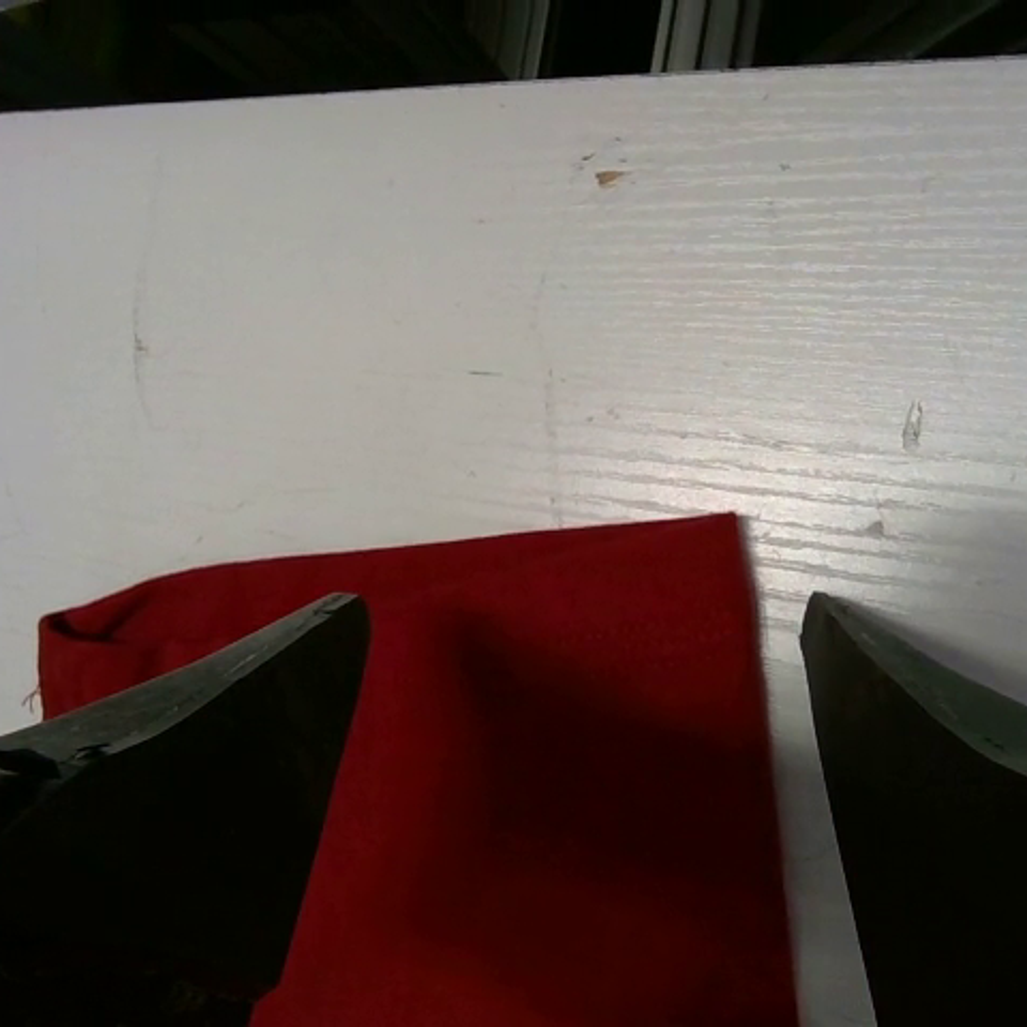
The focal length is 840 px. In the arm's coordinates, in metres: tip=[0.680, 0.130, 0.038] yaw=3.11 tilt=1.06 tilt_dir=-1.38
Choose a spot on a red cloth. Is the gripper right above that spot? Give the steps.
Red cloth: pixel (548, 850)
Going straight down, the gripper lands at: (609, 621)
Gap right in the picture ≈ -0.014 m
Gap up in the picture ≈ -0.044 m
Picture right, in the arm's axes = (cos(yaw), sin(yaw)) = (cos(3.11), sin(3.11)) = (-1.000, 0.032)
Picture up, in the arm's axes = (-sin(yaw), cos(yaw)) = (-0.032, -1.000)
Move = gap right × picture right + gap up × picture up = -0.014 × (-1.000, 0.032) + (-0.044) × (-0.032, -1.000) = (0.015, 0.044) m
New position = tip + move = (0.680, 0.130) + (0.015, 0.044) = (0.695, 0.174) m
Distance to move = √(0.015² + 0.044²) = 0.046 m
Lined up (within 0.02 m)? 0.046 ≥ 0.02, so no
